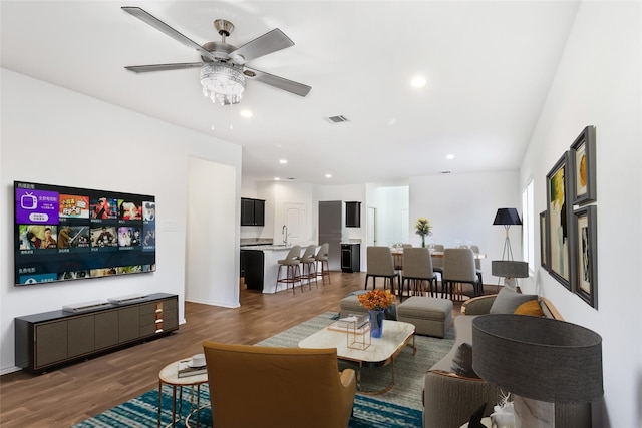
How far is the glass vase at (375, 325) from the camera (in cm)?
330.3
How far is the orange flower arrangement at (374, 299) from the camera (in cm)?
326.6
